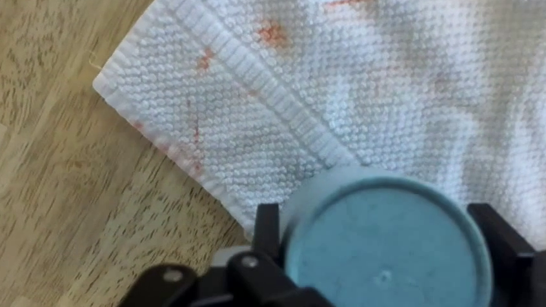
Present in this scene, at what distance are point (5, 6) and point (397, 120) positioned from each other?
21.3 centimetres

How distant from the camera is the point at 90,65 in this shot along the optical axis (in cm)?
25.8

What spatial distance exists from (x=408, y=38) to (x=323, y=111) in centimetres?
5.6

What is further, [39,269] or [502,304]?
[39,269]

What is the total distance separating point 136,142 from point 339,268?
173mm

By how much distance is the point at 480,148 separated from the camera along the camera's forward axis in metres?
0.25

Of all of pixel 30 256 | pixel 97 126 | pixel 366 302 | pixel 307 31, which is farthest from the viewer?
pixel 30 256

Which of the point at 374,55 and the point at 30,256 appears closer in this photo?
the point at 374,55

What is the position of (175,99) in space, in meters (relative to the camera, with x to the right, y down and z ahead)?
(-0.052, -0.029, 0.258)

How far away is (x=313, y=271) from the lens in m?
0.13

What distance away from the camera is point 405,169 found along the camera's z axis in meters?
0.26

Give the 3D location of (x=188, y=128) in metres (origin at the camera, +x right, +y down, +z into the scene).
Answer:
(-0.046, -0.014, 0.262)

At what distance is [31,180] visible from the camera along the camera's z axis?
0.922ft

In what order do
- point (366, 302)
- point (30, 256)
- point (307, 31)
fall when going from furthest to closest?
point (30, 256) → point (307, 31) → point (366, 302)

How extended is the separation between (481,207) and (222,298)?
0.297ft

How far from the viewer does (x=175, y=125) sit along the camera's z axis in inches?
10.31

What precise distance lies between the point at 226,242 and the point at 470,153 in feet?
0.49

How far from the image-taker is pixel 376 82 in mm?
246

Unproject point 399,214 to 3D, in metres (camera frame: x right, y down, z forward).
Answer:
(0.036, 0.017, 0.134)

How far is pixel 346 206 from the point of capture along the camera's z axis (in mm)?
135

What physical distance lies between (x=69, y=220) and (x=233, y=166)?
0.353 feet

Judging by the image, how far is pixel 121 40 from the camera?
0.25m

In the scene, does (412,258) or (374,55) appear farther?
(374,55)
